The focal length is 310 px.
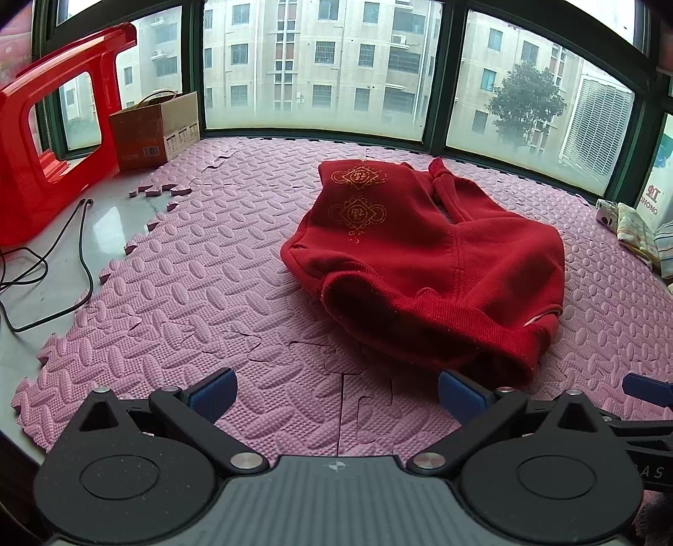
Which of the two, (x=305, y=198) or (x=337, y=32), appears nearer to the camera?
(x=305, y=198)

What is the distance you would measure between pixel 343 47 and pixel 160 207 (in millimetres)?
539

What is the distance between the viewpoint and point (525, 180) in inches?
24.87

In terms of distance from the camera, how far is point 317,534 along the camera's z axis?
1.59 inches

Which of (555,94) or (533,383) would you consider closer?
(533,383)

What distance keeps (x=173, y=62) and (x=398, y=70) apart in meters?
0.563

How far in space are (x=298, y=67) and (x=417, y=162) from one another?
1.211 ft

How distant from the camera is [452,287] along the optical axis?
25.3 centimetres

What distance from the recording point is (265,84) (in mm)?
621

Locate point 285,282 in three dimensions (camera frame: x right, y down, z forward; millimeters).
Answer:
(-48, -12, 284)

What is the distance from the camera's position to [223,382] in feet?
0.400

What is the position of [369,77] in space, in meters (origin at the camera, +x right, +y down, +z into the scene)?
(0.073, -0.512, 0.597)

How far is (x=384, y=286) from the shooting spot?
19.9 cm

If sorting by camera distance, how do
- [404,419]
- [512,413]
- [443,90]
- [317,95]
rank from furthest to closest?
[317,95], [443,90], [404,419], [512,413]

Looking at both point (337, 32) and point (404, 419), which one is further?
point (337, 32)

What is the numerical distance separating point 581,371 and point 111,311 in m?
0.444

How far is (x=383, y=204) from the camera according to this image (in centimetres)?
31.4

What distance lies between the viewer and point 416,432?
18.2cm

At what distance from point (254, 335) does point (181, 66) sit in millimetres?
739

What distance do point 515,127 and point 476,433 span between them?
83.2cm

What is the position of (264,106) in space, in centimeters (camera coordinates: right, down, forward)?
(-18.5, -47.4, 66.4)

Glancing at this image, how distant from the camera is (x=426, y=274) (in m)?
0.262

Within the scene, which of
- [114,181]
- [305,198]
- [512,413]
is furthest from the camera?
[114,181]
